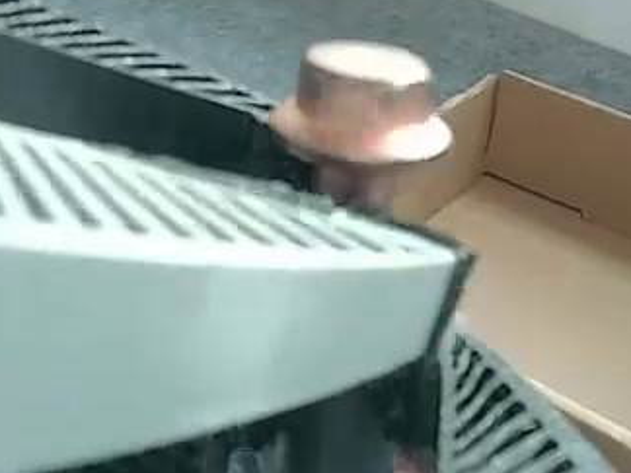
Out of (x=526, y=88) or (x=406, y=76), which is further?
(x=526, y=88)

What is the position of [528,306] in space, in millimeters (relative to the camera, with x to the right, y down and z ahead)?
(78, 26, 321)

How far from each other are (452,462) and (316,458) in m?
0.025

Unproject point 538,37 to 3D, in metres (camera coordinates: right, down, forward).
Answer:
(0.134, -0.120, 0.514)

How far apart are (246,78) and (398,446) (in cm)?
37.2

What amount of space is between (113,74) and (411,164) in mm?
37

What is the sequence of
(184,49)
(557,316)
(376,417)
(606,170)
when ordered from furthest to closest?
(184,49) > (606,170) > (557,316) > (376,417)

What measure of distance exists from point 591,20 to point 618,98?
78mm

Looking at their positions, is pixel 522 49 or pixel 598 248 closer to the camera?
pixel 598 248

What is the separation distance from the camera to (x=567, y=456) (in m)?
0.092

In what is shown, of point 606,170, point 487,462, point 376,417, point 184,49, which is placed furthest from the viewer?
point 184,49

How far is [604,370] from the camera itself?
29.6 centimetres

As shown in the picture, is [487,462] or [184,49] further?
[184,49]

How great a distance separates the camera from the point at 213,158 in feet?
0.374

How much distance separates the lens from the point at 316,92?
0.097m

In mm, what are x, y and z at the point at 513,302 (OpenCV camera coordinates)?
(73, 25, 322)

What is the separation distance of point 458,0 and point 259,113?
0.478 meters

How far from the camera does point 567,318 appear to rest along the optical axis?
317 mm

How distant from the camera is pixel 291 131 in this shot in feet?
0.324

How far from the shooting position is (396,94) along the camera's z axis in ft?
0.312

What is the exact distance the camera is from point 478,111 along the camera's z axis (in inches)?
14.15

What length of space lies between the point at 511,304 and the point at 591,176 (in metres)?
0.071

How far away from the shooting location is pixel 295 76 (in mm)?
472
